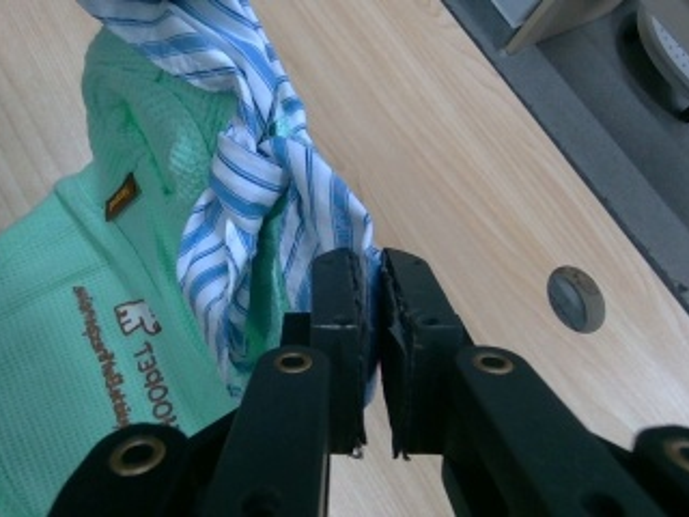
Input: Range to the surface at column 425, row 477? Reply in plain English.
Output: 25.2cm or so.
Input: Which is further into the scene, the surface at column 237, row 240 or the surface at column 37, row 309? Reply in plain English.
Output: The surface at column 37, row 309 sits farther back.
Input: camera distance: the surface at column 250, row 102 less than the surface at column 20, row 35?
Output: yes
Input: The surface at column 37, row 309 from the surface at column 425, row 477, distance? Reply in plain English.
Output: The distance is about 21.4cm.
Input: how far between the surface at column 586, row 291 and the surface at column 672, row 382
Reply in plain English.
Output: I'd say 8.3cm.
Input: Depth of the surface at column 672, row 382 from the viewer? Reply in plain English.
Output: Estimated at 33.1cm.
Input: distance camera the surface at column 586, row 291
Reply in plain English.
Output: 34.1cm or so.
